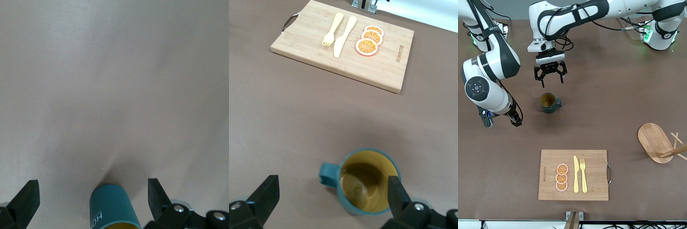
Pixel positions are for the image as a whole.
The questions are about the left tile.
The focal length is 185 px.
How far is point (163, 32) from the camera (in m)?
0.305
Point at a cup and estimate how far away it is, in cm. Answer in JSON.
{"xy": [112, 209], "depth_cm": 28.9}
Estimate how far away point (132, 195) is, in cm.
36.7
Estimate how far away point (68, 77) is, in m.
0.300
